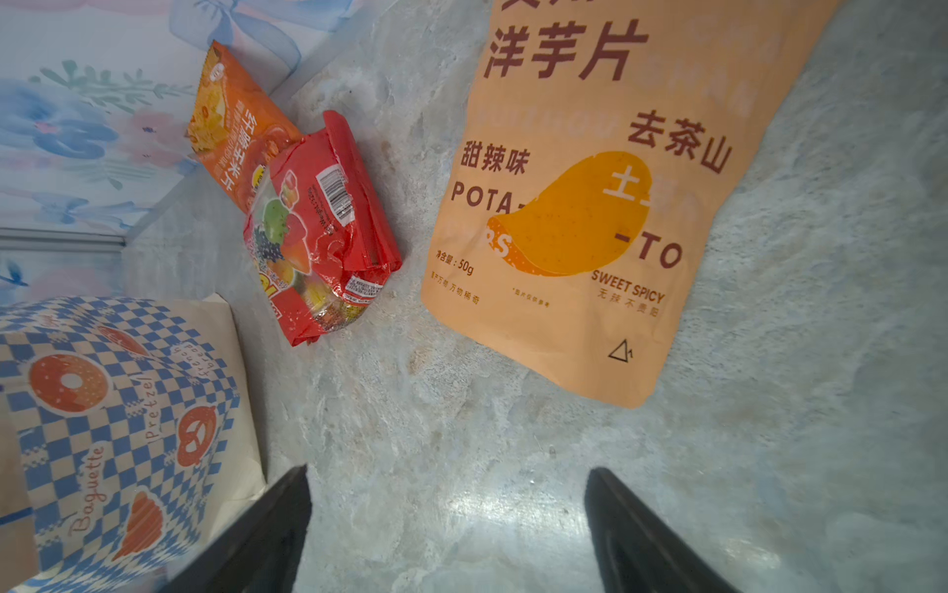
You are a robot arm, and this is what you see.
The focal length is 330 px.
Placing a thin print of this photo face down on a lightbox and looking down through the paper, which side would the orange packet at pixel [235, 134] appear on: right or left? right
Imagine arms parked at each side of the frame. Which arm, left or right, would need to stretch more to reach the orange packet at pixel [235, 134]? right
Could the gripper sweep through the whole left half of the photo and hit the red packet at pixel [317, 231]? yes
